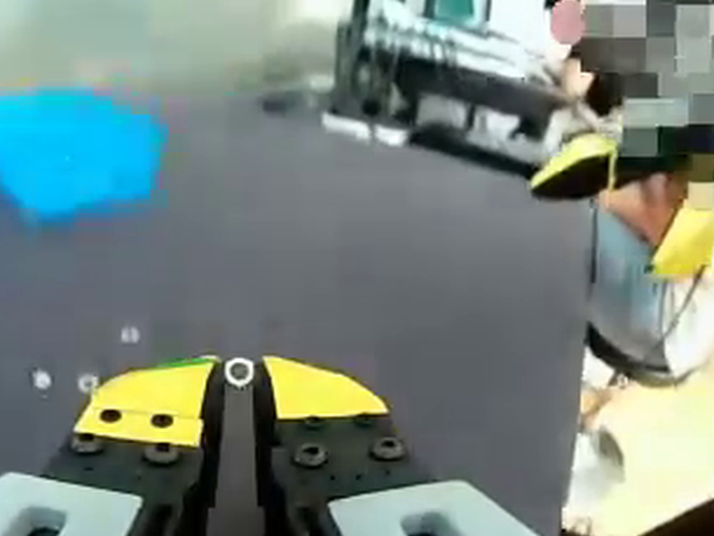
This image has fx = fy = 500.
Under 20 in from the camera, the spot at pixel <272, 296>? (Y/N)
Y.
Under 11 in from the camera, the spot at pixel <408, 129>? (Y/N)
N.
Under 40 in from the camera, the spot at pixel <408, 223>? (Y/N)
Y.
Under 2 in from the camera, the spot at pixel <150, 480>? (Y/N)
N.
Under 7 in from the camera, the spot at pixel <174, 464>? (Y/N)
Y.
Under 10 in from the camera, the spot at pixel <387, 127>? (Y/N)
N.
